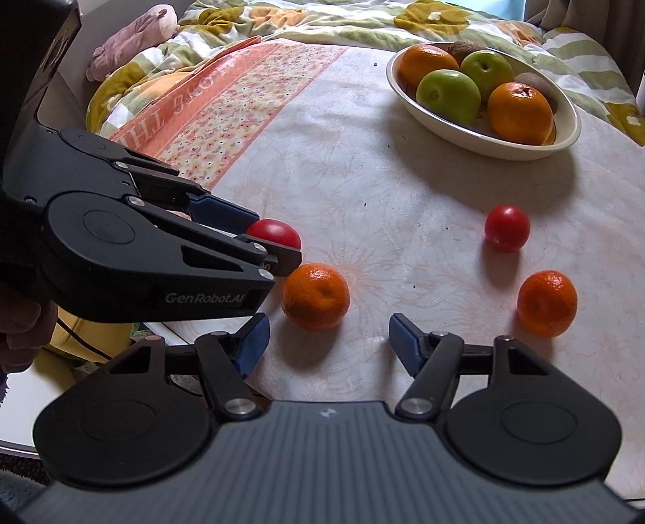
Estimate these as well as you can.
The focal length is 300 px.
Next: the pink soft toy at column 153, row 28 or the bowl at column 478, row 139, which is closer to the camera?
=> bowl
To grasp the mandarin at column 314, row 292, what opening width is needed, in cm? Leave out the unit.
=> 3.7
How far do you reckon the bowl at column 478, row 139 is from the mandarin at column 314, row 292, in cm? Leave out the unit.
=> 16.0
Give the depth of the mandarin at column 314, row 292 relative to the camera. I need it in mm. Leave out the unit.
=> 154
